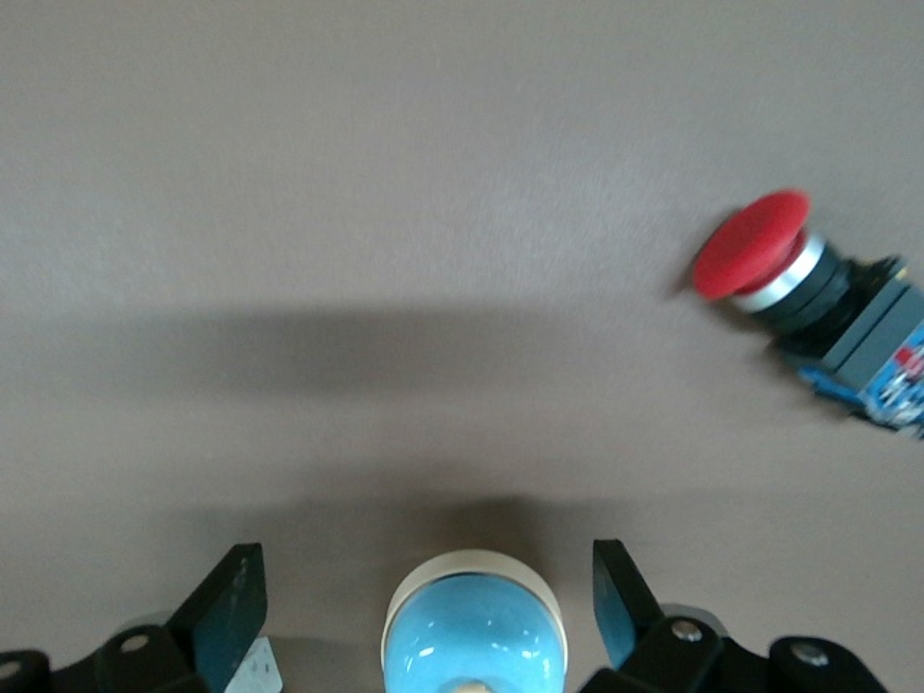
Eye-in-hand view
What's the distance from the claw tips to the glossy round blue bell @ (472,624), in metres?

0.027 m

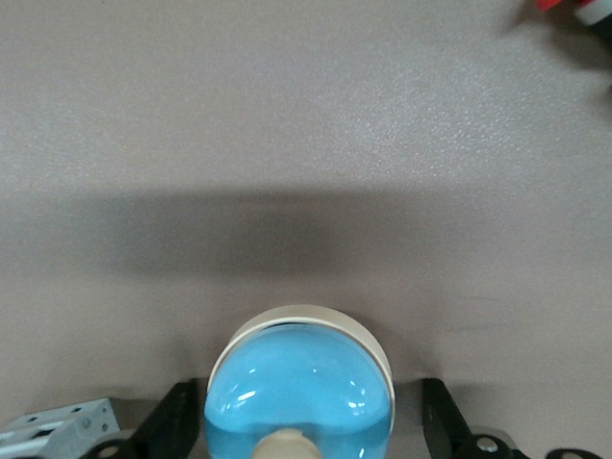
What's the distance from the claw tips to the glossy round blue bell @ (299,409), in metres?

0.057 m

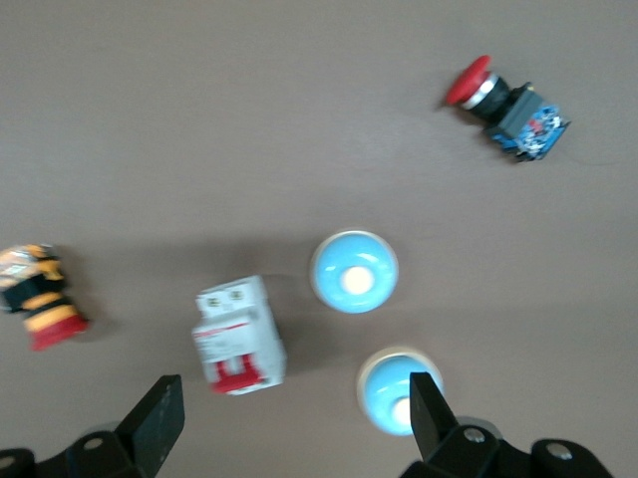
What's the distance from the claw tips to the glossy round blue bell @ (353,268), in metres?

0.113 m

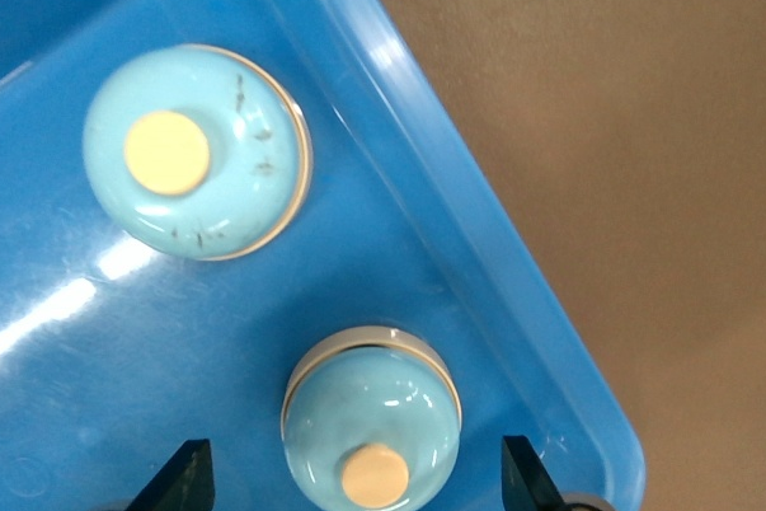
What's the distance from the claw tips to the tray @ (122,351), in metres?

0.091 m

